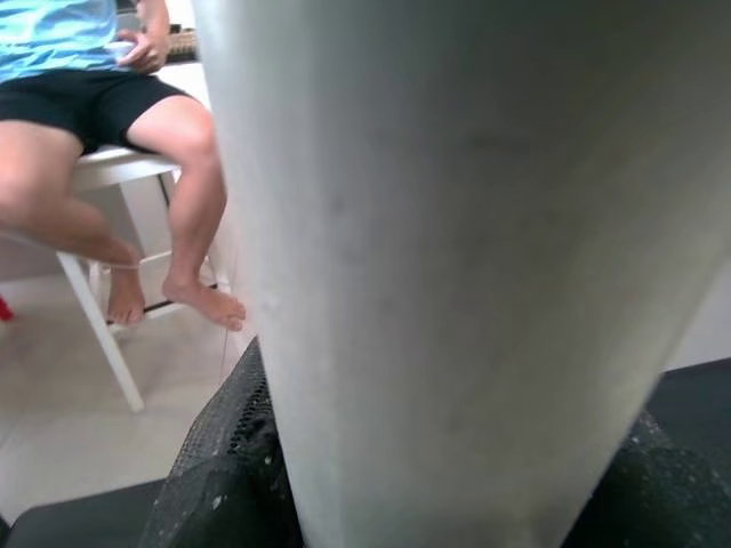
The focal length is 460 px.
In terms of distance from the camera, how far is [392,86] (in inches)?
1.52

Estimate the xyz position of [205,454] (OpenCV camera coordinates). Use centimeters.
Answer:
(-2.0, 2.3, 6.0)

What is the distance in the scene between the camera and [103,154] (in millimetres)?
1001

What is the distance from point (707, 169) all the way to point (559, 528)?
0.05m

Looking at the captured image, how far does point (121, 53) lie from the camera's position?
39.77 inches

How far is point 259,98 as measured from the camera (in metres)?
0.04

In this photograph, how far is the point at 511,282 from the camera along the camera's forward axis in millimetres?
46

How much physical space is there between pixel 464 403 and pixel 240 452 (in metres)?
0.03

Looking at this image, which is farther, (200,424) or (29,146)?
(29,146)

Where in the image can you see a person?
[103, 103]

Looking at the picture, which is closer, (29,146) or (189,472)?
(189,472)

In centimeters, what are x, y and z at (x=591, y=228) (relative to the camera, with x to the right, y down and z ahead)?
(2.1, -0.5, 4.3)

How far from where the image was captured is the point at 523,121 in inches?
1.52

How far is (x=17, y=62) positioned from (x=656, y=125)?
4.026 feet

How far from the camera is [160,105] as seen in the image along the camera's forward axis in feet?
3.21

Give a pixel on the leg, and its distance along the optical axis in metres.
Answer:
(457, 264), 0.045 metres

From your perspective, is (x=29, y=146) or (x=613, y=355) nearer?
(x=613, y=355)

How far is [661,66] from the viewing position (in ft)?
0.12

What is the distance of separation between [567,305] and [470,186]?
0.02 meters
